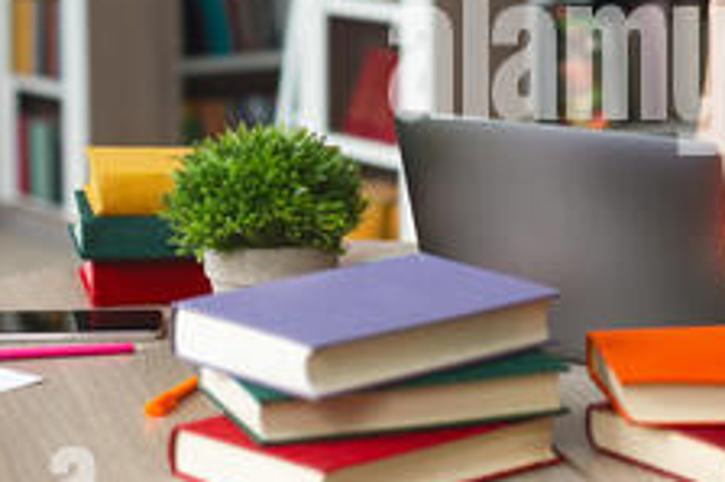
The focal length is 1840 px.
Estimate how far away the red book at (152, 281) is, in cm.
169.6
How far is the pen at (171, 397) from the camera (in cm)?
141.5
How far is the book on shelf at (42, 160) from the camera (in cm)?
527.7
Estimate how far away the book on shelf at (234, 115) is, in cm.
534.0
